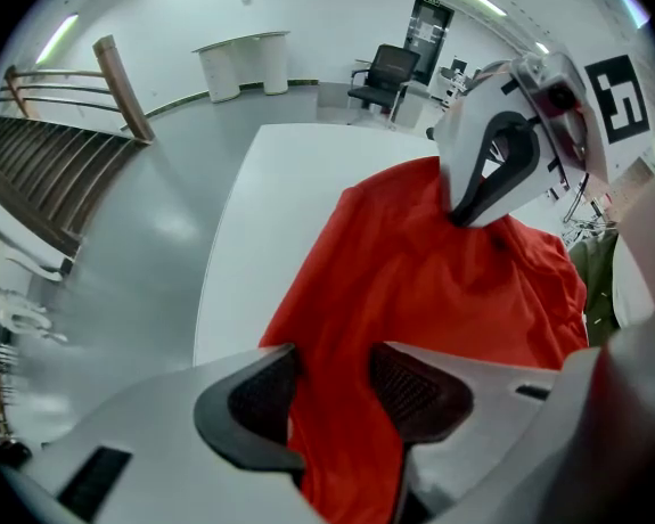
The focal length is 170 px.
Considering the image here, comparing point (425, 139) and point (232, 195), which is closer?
point (232, 195)

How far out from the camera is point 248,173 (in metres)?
0.18

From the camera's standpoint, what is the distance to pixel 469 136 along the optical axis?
0.07 meters

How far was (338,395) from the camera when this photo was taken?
0.09 m

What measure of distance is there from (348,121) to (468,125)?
2.18 metres

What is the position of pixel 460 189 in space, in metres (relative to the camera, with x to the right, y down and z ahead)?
(0.088, -0.048, 0.092)

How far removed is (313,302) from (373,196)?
3.36 inches

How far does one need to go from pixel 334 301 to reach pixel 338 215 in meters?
0.06

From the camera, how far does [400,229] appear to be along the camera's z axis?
118 mm

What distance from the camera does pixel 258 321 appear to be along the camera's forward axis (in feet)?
0.37

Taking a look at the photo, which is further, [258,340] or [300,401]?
[258,340]

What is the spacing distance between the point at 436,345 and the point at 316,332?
84 mm

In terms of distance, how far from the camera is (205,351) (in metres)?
0.10

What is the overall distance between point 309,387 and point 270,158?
234 mm

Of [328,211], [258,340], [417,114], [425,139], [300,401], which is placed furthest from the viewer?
[417,114]

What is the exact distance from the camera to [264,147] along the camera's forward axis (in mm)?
200

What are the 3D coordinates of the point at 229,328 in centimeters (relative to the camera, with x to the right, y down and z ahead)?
(-7.0, 4.8, 11.0)

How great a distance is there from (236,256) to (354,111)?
261.8cm

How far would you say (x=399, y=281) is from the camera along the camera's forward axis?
111mm

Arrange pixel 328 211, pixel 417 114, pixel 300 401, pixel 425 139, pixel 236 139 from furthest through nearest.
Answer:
pixel 417 114, pixel 236 139, pixel 425 139, pixel 328 211, pixel 300 401

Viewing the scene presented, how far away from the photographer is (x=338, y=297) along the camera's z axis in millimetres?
107

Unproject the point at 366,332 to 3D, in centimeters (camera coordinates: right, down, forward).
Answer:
(2.4, 4.3, 10.0)

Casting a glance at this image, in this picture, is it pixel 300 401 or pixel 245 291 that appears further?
pixel 245 291
